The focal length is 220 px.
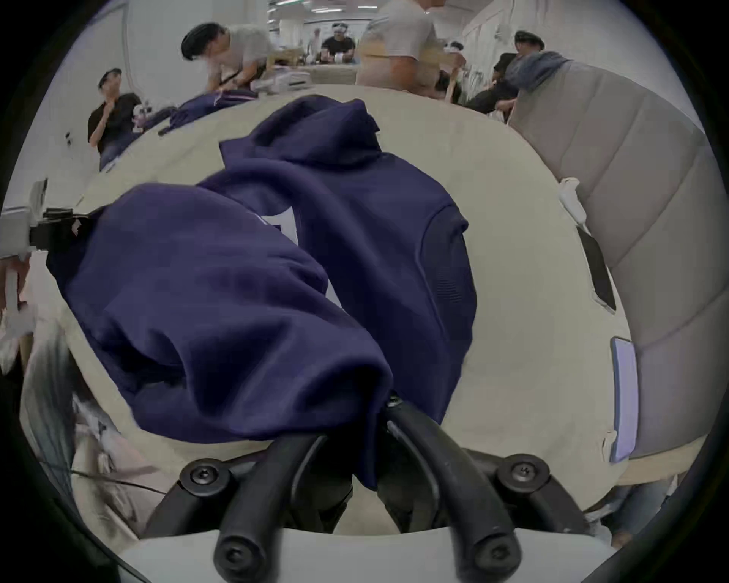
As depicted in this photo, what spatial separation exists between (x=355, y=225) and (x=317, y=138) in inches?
5.14

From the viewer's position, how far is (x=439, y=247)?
16.8 centimetres

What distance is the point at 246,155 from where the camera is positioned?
0.21 metres

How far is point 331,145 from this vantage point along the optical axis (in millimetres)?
201

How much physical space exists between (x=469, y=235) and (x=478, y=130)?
442 mm

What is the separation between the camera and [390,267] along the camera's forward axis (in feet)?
0.52

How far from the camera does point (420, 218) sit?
0.585ft

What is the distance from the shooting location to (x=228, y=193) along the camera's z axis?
183mm

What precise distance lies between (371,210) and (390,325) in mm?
101

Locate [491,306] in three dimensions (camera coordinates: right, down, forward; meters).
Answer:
(0.103, 0.012, 0.155)

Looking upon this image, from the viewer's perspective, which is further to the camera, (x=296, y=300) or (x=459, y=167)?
(x=459, y=167)

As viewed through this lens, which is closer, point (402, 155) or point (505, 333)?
point (505, 333)

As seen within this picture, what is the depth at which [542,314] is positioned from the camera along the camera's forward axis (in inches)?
6.14

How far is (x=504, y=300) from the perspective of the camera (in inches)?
6.26

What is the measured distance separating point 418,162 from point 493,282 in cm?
18.5

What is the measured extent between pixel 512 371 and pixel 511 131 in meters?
0.82

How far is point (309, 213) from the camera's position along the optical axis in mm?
176

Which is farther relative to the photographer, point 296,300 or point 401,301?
point 401,301

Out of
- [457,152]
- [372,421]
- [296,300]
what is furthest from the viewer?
[457,152]

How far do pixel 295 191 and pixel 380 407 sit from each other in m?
0.19

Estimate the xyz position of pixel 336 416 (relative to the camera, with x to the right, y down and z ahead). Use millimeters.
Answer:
(-11, 49, 76)

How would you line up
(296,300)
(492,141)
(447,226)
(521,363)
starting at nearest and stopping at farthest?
(296,300) → (521,363) → (447,226) → (492,141)

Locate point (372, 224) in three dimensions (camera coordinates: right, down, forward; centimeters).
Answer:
(0.6, -5.7, 17.4)
